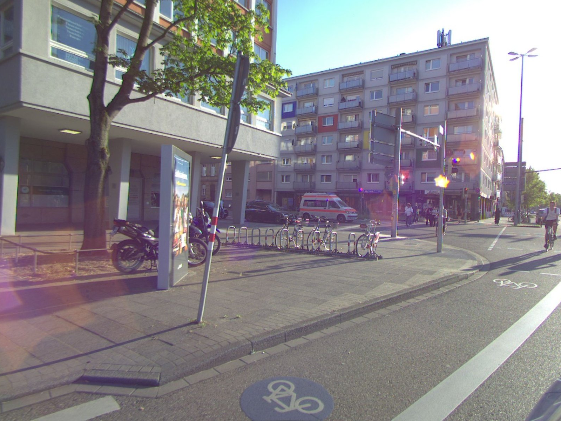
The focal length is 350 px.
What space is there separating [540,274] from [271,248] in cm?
728

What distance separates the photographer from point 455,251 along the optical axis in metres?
11.7

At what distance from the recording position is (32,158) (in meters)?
16.8

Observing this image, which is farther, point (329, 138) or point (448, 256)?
point (329, 138)

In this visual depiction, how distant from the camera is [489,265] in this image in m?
9.09

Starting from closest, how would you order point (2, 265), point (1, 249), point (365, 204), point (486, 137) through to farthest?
point (2, 265) → point (1, 249) → point (486, 137) → point (365, 204)

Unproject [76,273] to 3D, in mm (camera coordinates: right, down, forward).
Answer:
(-3969, 1178, 6889)

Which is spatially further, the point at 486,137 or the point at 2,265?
the point at 486,137

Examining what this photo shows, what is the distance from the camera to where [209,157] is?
2215 cm

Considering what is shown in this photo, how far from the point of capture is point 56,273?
6.87m

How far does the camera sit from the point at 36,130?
14807 mm

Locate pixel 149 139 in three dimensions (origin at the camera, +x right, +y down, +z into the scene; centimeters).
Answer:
(-599, -314, 1608)

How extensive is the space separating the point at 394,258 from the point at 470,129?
130ft

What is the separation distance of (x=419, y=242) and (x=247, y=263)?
349 inches

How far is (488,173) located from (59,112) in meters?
49.7

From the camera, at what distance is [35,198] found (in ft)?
55.8

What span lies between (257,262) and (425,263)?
430cm

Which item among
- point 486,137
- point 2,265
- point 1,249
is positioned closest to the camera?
point 2,265

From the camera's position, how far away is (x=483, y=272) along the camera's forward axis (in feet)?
26.5

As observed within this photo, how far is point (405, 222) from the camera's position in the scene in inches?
1107

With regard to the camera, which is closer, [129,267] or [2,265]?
[129,267]

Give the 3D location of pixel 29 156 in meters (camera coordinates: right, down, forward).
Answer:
(-11.83, -2.44, 16.67)

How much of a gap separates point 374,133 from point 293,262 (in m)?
10.2
